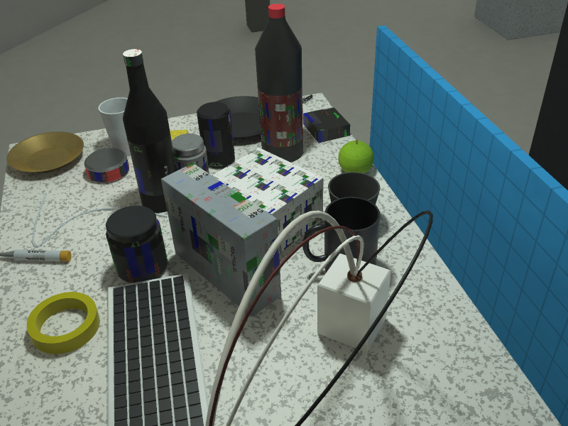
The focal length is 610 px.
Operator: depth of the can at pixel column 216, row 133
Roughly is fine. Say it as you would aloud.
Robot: one hundred twenty centimetres
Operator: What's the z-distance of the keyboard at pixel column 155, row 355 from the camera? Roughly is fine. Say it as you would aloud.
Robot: eighty-seven centimetres
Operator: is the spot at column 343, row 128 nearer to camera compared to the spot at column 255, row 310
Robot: no
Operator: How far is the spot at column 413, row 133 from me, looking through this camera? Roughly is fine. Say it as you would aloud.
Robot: one hundred thirty-seven centimetres
